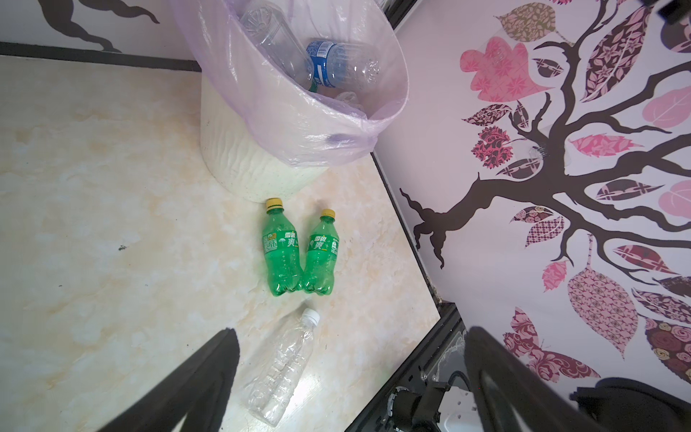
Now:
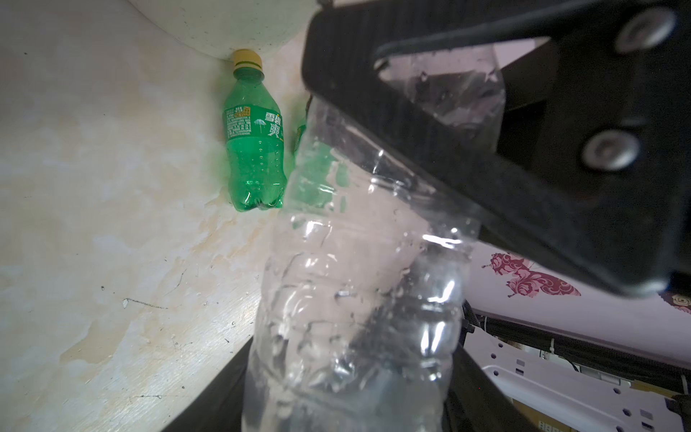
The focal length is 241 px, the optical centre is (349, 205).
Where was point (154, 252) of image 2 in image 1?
[216, 323]
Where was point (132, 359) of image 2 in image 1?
hidden
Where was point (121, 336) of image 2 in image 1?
hidden
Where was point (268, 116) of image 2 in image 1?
[286, 234]
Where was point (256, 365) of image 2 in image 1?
moved
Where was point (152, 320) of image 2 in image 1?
hidden
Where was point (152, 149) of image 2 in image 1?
[223, 259]
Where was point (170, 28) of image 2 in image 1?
[239, 194]
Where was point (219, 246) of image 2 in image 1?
[254, 321]
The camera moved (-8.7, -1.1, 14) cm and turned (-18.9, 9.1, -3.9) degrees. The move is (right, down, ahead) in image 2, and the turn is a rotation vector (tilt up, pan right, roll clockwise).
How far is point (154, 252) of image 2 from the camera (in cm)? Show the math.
Match in image 1: (216, 323)
Lens distortion: small, but non-square pixels can throw off triangulation
Depth by eye ≈ 23.0 cm
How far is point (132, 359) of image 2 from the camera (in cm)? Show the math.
Match in image 1: hidden, so can't triangulate
Depth by eye ≈ 21.6 cm
